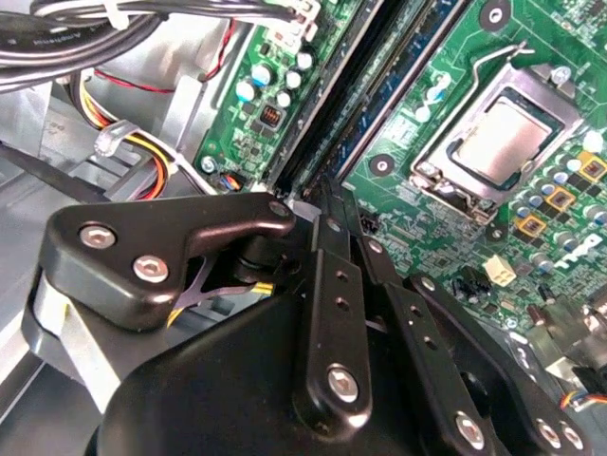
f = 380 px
In this image, the depth of the ram at 395,74 is roughly 157mm.
The distance between the camera and the processor socket at 498,142 comes out to 169mm.
The point at 140,186 is at a depth of 159mm.
The distance between the lens and the point at 242,258 is 113mm.
